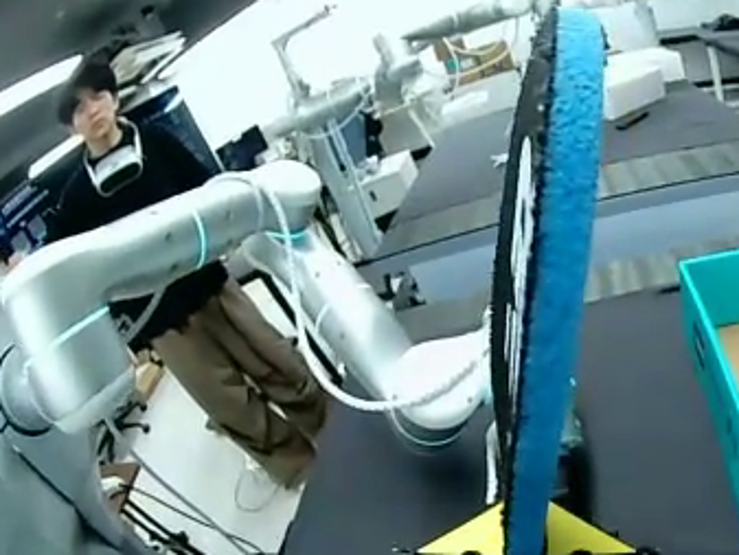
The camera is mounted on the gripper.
Operator: Would you say the spot at pixel x=253, y=417 lies more than 0.8 meters from where the camera is? Answer yes or no.
Robot: yes
Operator: Is the distance from the camera to the spot at pixel x=496, y=115 greater than the distance to the spot at pixel x=189, y=332? Answer yes or no.
Robot: yes
Operator: How far away from the viewer does the spot at pixel x=266, y=141 sit? Reply in plain English.
Robot: That's 5.28 meters.
Operator: I want to know how far the spot at pixel x=288, y=545 is from the camera. Reply in plain English.
Robot: About 0.65 meters.
Operator: Out of the spot at pixel x=702, y=154 and the spot at pixel x=373, y=284, which one is the farther away? Reply in plain English.
Robot: Looks like the spot at pixel x=373, y=284.
Operator: Estimate, in the real 3D scene, the distance from the spot at pixel x=253, y=417 to the spot at pixel x=189, y=332. Reply in plain English.
Robot: Roughly 0.40 meters in a straight line.
Operator: Report the point-to-point distance between the spot at pixel x=702, y=154 and the spot at pixel x=288, y=545. Reply in plain English.
Robot: Looks like 1.39 meters.
